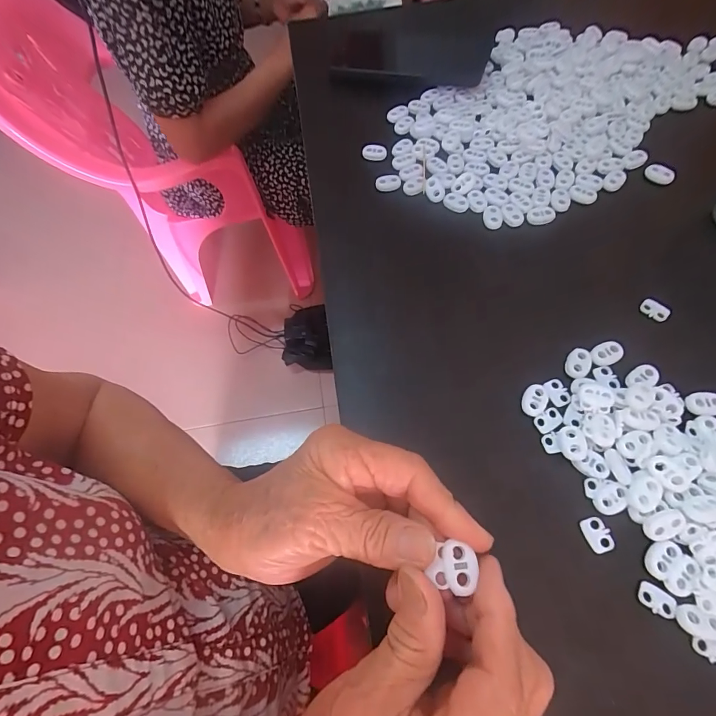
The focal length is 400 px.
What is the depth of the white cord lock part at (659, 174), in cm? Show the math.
Edges: (643, 174), (675, 174)
Real size ≈ 2.7 cm
Apparent size = 675 − 643 = 32 px
Depth = focal length × real size ÷ apparent size = 400 × 2.7 ÷ 32 = 33.8 cm
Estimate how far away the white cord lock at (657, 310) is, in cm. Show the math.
Edges: (641, 302), (668, 318)
Real size ≈ 2.3 cm
Apparent size = √((668 − 641)² + (318 − 302)²) = 31 px
Depth = focal length × real size ÷ apparent size = 400 × 2.3 ÷ 31 = 29.7 cm
